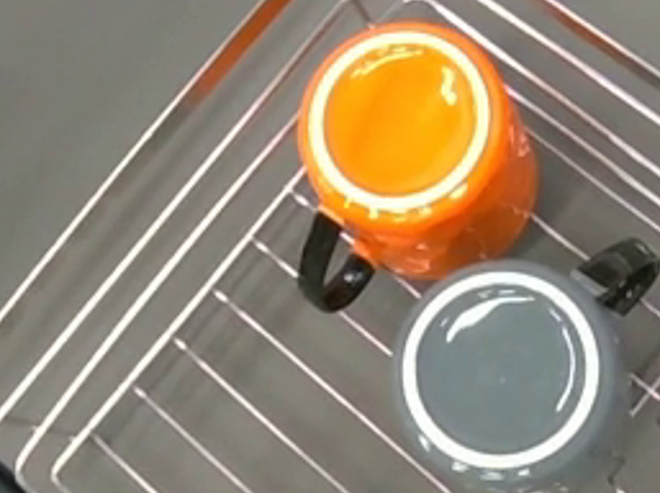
<question>To pick up the grey cup at pixel x=509, y=373, how wide is it across, in metres? Format: JSON</question>
<answer>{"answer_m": 0.083}</answer>
<question>Kindly provide the distance between the orange cup at pixel x=419, y=160 and the grey cup at pixel x=509, y=373. Give it in metres. Format: JSON</question>
<answer>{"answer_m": 0.089}</answer>
<question>Where along the depth axis is the grey cup at pixel x=509, y=373, counting from the camera, in metres? Format: JSON</question>
<answer>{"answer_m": 0.361}</answer>
<question>From the camera, how far is the orange cup at pixel x=419, y=160, in metres? Format: JSON</question>
<answer>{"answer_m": 0.380}</answer>
